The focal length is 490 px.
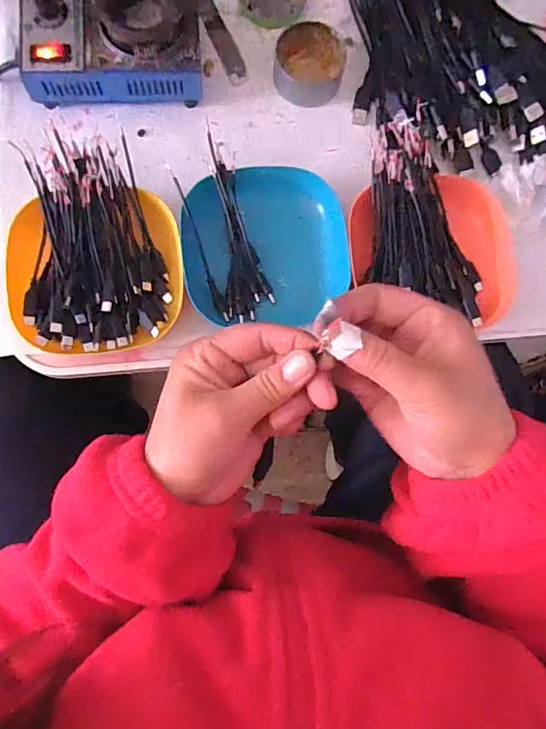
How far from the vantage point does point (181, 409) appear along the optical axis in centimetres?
26.3

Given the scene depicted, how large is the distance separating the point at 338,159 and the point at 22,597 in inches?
17.11

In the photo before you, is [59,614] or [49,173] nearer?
[59,614]

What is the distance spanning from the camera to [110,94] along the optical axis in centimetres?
44.2

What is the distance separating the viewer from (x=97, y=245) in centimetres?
40.4

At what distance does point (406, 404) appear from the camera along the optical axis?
25.8cm

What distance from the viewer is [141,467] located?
26.2 cm

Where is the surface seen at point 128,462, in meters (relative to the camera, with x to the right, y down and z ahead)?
(-0.080, 0.054, 0.267)

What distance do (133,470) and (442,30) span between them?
47.1 cm

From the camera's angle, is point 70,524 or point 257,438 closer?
point 70,524

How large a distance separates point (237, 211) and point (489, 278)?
0.227 metres

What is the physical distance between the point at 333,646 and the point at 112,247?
33.2 centimetres

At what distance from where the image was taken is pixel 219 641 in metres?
0.234

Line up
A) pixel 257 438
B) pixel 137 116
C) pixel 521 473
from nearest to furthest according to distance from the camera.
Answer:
pixel 521 473 → pixel 257 438 → pixel 137 116

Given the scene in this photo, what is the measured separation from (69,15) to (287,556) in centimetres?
47.2

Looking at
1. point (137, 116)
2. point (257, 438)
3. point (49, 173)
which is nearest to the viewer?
point (257, 438)

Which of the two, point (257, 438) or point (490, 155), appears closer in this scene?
point (257, 438)

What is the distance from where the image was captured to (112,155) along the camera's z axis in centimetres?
41.6

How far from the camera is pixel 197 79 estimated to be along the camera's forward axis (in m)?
0.448

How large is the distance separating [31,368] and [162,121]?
0.828ft

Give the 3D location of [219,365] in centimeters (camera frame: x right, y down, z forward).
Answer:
(-3.0, 0.1, 27.1)

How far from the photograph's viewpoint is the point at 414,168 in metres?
0.426

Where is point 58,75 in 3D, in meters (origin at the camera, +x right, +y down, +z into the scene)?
(-0.180, -0.240, 0.430)
